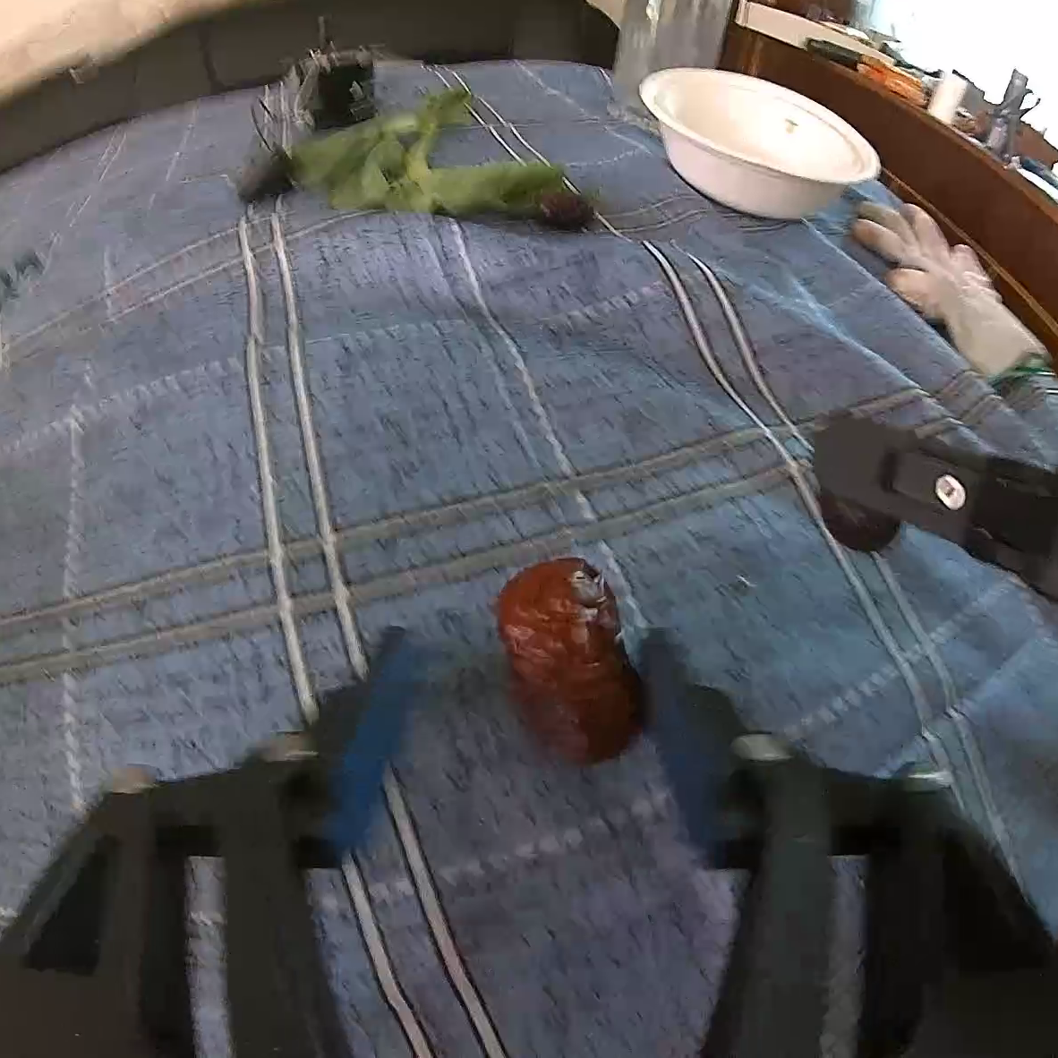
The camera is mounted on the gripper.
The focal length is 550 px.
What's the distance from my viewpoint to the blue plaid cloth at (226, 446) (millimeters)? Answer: 149 mm
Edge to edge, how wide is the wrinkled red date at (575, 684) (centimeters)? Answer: 2.3 cm
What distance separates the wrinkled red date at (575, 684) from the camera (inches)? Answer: 4.1 in
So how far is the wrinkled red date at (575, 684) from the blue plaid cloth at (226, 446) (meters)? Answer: 0.121 m
